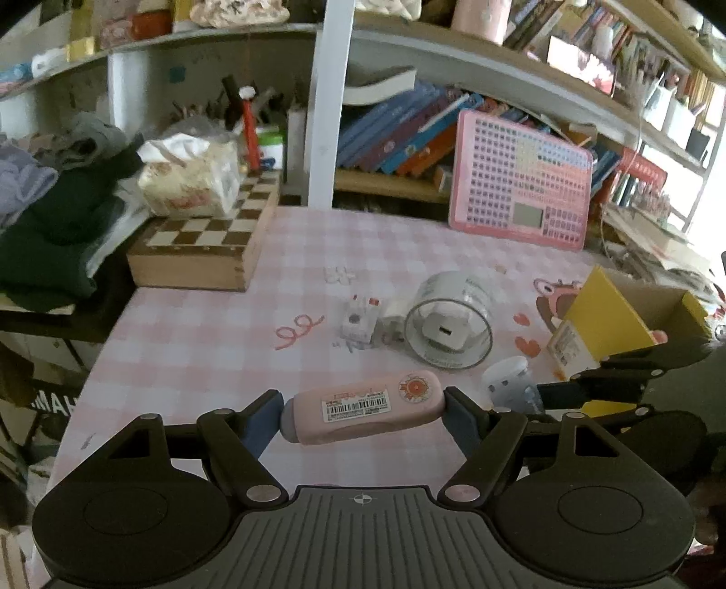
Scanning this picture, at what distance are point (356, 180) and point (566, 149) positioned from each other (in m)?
0.421

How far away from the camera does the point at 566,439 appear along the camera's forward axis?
0.243 ft

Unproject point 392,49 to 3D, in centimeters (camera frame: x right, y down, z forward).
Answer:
(5.9, -56.8, 56.7)

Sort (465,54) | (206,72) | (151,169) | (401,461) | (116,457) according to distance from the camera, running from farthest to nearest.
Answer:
(206,72), (465,54), (151,169), (401,461), (116,457)

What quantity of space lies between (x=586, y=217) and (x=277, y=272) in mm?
609

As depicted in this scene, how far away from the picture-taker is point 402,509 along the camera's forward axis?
0.184ft

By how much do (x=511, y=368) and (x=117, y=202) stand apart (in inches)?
19.02

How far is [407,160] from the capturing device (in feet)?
1.898

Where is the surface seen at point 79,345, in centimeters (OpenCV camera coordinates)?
(-33.4, 3.9, 29.0)

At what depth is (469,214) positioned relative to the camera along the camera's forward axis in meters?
0.543

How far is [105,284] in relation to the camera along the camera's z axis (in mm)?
306

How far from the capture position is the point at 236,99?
503 millimetres

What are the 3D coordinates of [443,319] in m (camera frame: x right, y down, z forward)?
(0.075, 0.007, 0.316)

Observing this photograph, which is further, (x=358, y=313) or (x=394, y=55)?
(x=394, y=55)

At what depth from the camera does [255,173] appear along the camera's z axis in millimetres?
507

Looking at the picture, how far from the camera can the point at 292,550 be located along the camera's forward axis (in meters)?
0.045

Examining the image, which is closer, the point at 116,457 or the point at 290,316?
the point at 116,457

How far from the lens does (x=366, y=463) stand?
9.28 inches

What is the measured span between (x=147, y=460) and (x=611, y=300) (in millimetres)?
353

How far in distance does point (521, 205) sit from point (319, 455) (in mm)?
540

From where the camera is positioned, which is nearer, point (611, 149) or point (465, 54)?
point (465, 54)

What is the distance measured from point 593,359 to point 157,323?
445 millimetres

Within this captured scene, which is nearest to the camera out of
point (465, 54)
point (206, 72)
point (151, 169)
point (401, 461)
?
point (401, 461)
